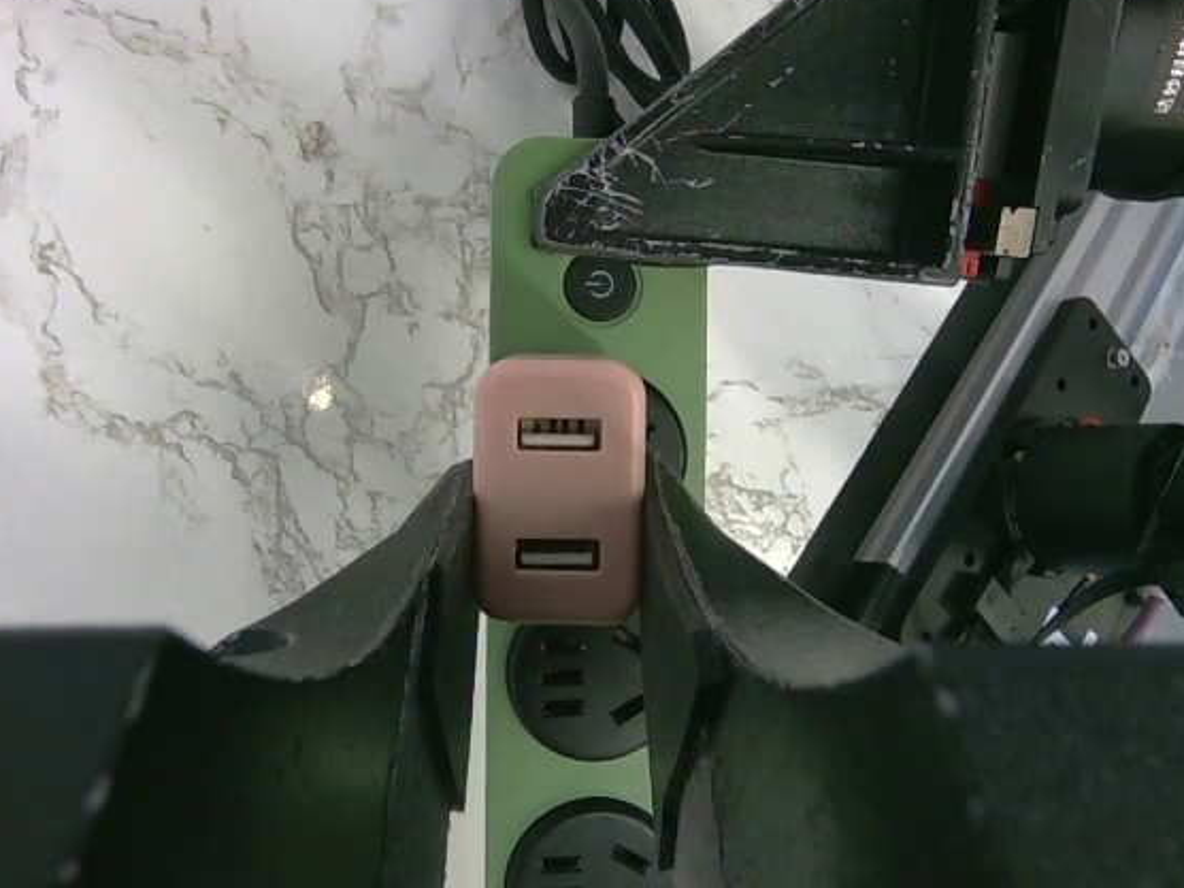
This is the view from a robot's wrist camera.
The physical length of the pink USB plug located at column 561, row 439 comes to roughly 3.9 centimetres.
To fit around the pink USB plug located at column 561, row 439, the fingers should spread 2.5 centimetres.
